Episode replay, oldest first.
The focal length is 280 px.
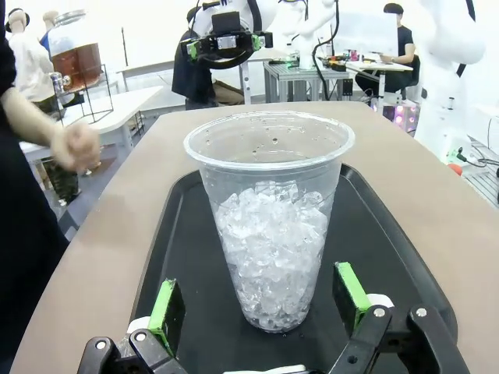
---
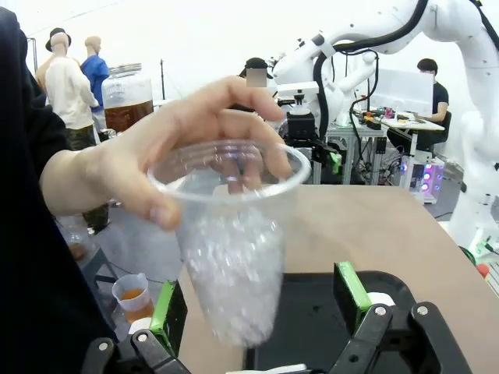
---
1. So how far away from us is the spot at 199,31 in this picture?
Roughly 3248 millimetres
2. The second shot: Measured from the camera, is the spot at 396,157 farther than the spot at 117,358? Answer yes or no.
Yes
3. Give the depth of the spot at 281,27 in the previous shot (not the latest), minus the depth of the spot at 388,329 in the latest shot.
2582 millimetres
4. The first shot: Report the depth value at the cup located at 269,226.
Roughly 141 millimetres
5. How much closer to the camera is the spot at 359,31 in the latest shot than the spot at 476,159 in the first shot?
168 millimetres
